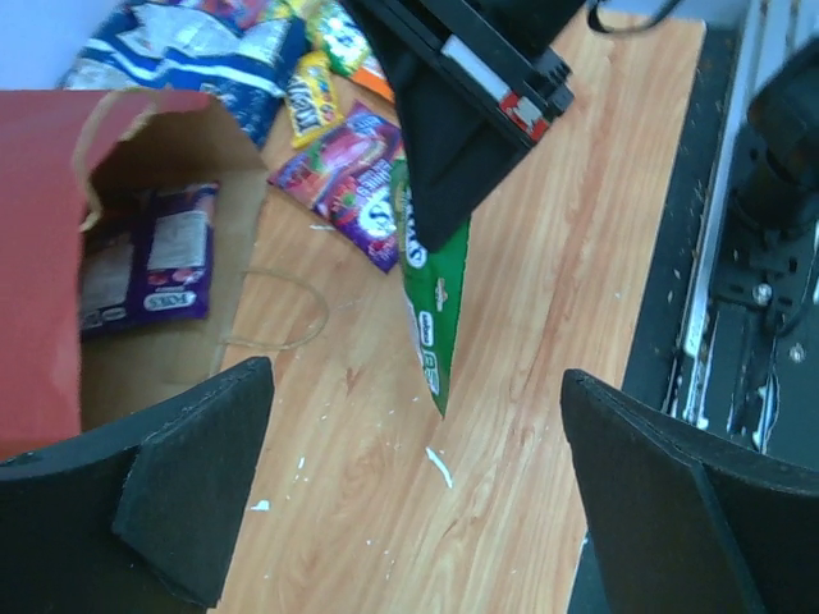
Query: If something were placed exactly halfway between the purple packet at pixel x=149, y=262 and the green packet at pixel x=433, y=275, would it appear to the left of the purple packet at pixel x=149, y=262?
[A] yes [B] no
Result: B
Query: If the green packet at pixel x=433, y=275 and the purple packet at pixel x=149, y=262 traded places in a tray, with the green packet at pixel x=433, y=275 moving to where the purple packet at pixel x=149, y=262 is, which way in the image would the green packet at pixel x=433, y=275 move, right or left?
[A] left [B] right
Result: A
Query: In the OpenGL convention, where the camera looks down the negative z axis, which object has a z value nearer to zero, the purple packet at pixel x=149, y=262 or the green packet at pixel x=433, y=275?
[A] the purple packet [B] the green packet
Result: B
